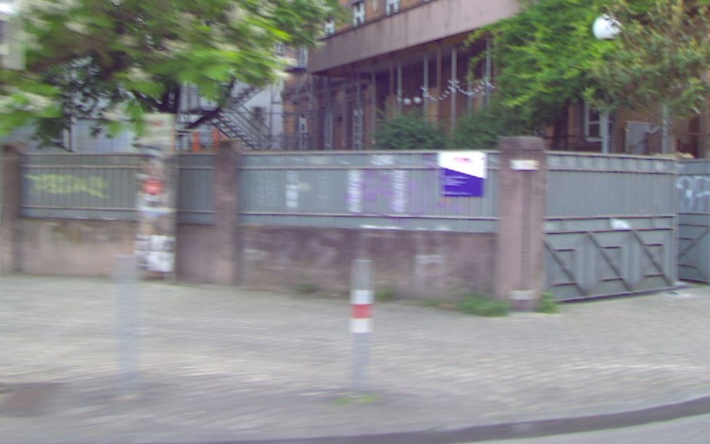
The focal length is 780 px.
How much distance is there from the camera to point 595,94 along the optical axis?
17168 millimetres

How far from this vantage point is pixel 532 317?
8744mm

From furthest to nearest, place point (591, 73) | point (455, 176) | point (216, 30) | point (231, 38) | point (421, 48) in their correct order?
point (421, 48) → point (591, 73) → point (216, 30) → point (231, 38) → point (455, 176)

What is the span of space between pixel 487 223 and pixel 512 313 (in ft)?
3.57

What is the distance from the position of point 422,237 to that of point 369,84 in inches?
970

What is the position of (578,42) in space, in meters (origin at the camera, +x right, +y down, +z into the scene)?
(5.10, -3.96, 18.18)

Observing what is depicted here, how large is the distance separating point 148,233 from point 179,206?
1.90ft

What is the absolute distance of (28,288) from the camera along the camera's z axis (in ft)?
31.8

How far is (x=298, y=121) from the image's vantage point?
39665 mm

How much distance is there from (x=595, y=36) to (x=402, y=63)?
10.3 meters

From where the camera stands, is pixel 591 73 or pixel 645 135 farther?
pixel 645 135

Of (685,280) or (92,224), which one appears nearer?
(92,224)

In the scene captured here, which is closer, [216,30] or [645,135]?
[216,30]

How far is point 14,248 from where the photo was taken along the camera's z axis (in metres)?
11.3

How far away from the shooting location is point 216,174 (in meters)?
10.2

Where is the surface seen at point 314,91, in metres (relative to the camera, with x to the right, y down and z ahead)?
(-1.98, -6.04, 37.50)

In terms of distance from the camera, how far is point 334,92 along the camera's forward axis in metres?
36.1

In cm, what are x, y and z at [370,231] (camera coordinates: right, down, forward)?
(19, 10, 970)

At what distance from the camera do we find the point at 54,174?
442 inches

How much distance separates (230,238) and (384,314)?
2.64m

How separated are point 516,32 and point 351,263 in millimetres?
12053

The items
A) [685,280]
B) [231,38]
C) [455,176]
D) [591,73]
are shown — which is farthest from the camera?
[591,73]

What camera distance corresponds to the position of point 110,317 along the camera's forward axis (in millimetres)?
8024
